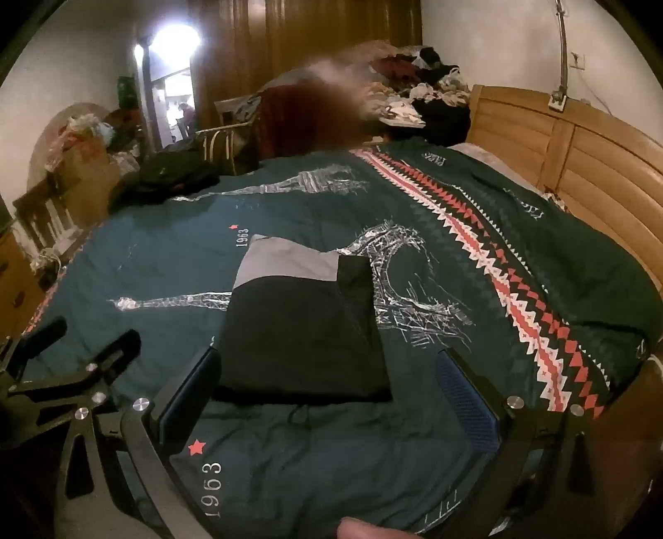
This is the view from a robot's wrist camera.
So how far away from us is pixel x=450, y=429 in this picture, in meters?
0.264
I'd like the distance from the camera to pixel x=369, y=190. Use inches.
30.7
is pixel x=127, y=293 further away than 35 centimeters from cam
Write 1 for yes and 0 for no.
1
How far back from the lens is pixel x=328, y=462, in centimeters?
25.3
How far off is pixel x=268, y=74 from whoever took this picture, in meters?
1.445
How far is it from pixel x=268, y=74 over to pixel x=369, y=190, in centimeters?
155.9
